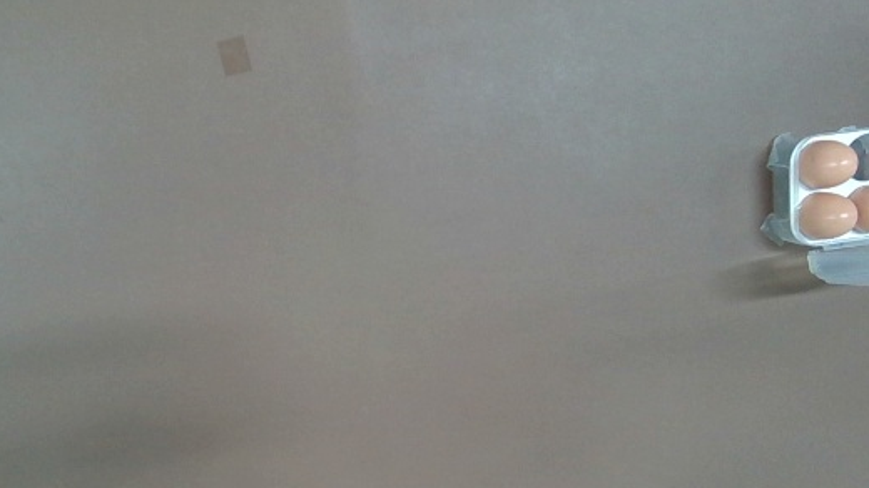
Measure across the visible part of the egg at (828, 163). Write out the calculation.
True span ≈ 3.9 cm
Edges: (828, 141), (828, 186)
Span in pixels = 186 − 141 = 45 px
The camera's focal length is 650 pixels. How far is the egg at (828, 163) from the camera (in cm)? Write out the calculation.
Depth = focal length × true span ÷ span in pixels = 650 × 3.9 ÷ 45 = 56.3 cm
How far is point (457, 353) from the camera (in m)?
0.614
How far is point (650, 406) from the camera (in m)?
0.633
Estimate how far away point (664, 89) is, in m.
0.582
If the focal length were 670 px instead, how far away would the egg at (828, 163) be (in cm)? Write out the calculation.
Depth = focal length × true span ÷ span in pixels = 670 × 3.9 ÷ 45 = 58.1 cm
